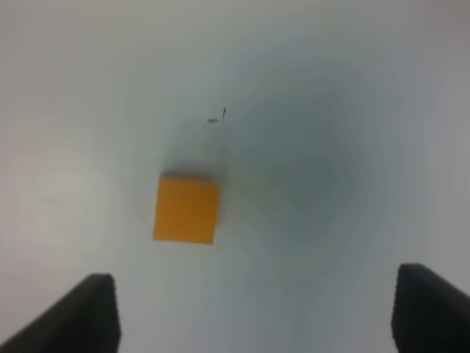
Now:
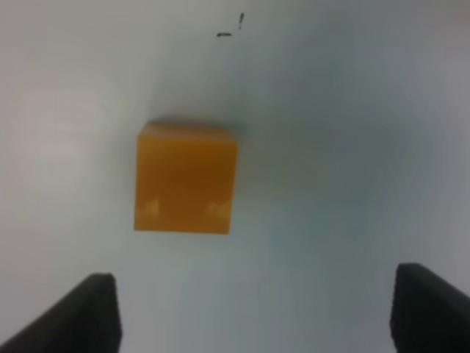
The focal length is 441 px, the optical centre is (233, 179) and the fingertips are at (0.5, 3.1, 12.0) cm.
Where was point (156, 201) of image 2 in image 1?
[168, 220]
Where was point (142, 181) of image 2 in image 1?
[161, 207]
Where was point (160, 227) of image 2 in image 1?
[170, 237]
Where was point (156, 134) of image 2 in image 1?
[169, 179]
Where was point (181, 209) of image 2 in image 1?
[183, 226]
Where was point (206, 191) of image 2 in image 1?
[200, 215]
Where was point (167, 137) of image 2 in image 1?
[177, 180]
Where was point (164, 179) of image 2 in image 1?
[174, 206]
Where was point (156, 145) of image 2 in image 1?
[170, 184]
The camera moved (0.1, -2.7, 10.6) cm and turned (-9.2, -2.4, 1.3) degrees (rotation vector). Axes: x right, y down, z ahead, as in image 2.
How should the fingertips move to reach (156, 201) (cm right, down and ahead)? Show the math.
Match in image 1: (168, 220)
Lens distortion: small
Without the rotation = (168, 220) rotated by (9.2, 2.4, -1.3) degrees = (187, 150)
Shift in y = 150 − 201 = -51 px
Pixels from centre = 150 − 179 = -29 px
Depth = (focal length × move down − pixels from centre × move ahead) ÷ shift = (441 × (-2.7) − (-29) × 10.6) ÷ (-51) = (-1190.7 − (-307.4)) ÷ (-51) = -883.3 ÷ (-51) = 17.3 cm
Right of the camera = (x − centre x) × depth ÷ focal length = (156 − 233) × 17.3 ÷ 441 = -3.0 cm
Down from the camera = (y − centre y) × depth ÷ focal length = (201 − 179) × 17.3 ÷ 441 = 0.9 cm
From the fingertips = (right, down, depth) − fingertips = (-3.0, 0.9, 17.3) − (0.5, 3.1, 12.0) = (-3.5, -2.2, 5.3) cm
If I closed now, would that point be between the fingertips? no
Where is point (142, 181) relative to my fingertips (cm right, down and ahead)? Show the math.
Match in image 1: (161, 207)
Lens distortion: small
Without the rotation = (161, 207) rotated by (9.2, 2.4, -1.3) degrees = (180, 137)
Shift in y = 137 − 181 = -44 px
Pixels from centre = 137 − 179 = -42 px
Depth = (focal length × move down − pixels from centre × move ahead) ÷ shift = (441 × (-2.7) − (-42) × 10.6) ÷ (-44) = (-1190.7 − (-445.2)) ÷ (-44) = -745.5 ÷ (-44) = 16.9 cm
Right of the camera = (x − centre x) × depth ÷ focal length = (142 − 233) × 16.9 ÷ 441 = -3.5 cm
Down from the camera = (y − centre y) × depth ÷ focal length = (181 − 179) × 16.9 ÷ 441 = 0.1 cm
From the fingertips = (right, down, depth) − fingertips = (-3.5, 0.1, 16.9) − (0.5, 3.1, 12.0) = (-4.0, -3.0, 4.9) cm
If I closed now, would that point be between the fingertips? no
